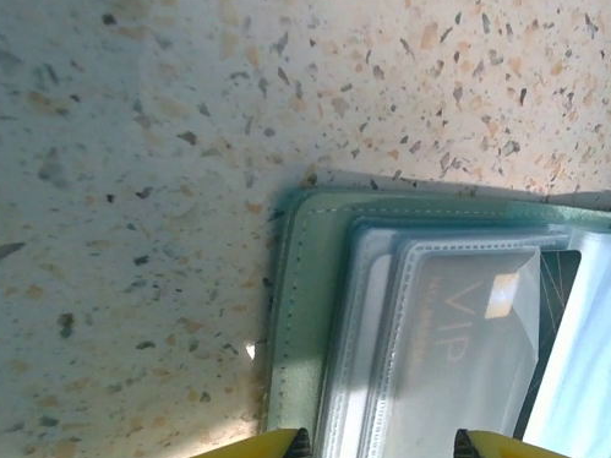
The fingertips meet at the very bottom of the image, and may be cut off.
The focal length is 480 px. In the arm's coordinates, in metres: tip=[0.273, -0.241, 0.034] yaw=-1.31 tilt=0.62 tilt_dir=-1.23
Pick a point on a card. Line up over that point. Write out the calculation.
Card: at (462, 341)
Spot straight below the gripper: (354, 423)
Offset right in the image ≈ 0.027 m
Offset up in the image ≈ 0.012 m
Image right, in the arm's axes = (cos(yaw), sin(yaw)) = (cos(-1.31), sin(-1.31)) = (0.258, -0.966)
Image up, in the arm's axes = (-sin(yaw), cos(yaw)) = (0.966, 0.258)
Move = offset right * image right + offset up * image up = 0.027 * (0.258, -0.966) + 0.012 * (0.966, 0.258) = (0.019, -0.023) m
New position = tip + move = (0.273, -0.241) + (0.019, -0.023) = (0.292, -0.264) m
Length of the move = sqrt(0.019^2 + (-0.023)^2) = 0.030 m
Lined up before the move (within 0.02 m)? 0.030 >= 0.02, so no
